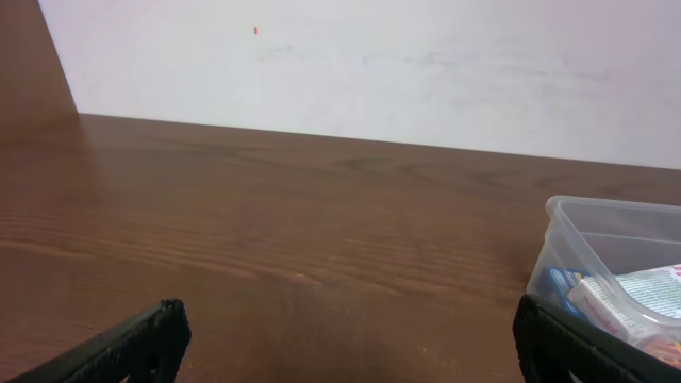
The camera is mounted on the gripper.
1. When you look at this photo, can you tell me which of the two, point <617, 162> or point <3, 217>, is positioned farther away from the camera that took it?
point <617, 162>
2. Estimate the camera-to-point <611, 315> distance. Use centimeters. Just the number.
23.7
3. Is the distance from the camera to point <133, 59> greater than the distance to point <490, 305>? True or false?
True
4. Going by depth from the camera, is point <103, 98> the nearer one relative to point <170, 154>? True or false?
False
